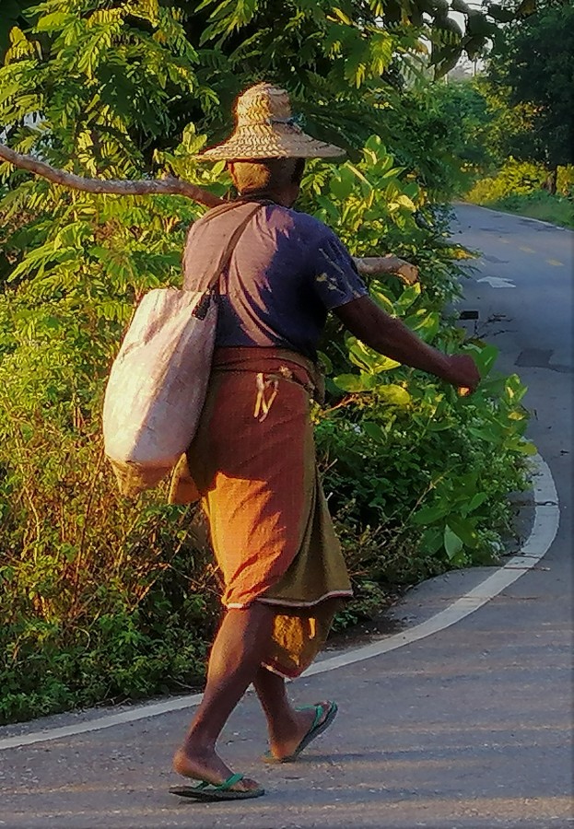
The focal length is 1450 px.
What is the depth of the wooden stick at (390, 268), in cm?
507.8
